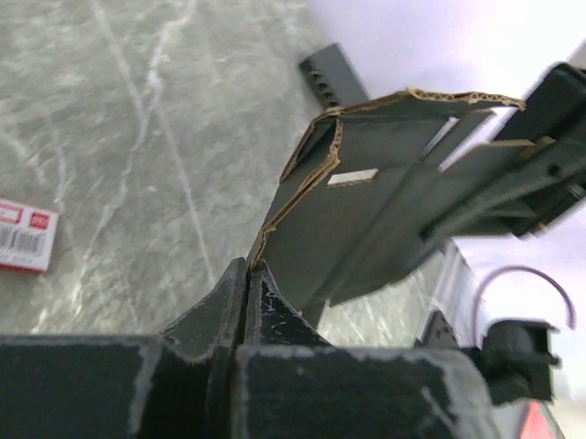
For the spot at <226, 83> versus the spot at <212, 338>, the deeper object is the spot at <226, 83>.
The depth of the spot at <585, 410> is 85.7 cm.
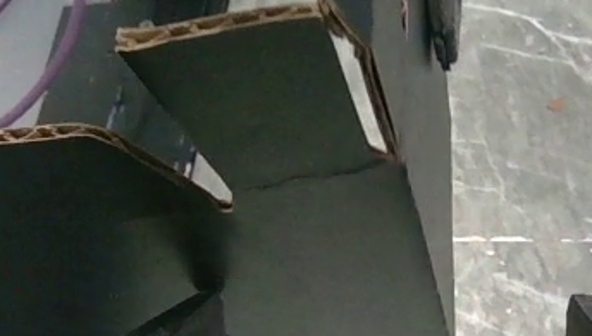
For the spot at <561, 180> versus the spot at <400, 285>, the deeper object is the spot at <561, 180>.
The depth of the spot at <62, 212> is 12.3 cm.
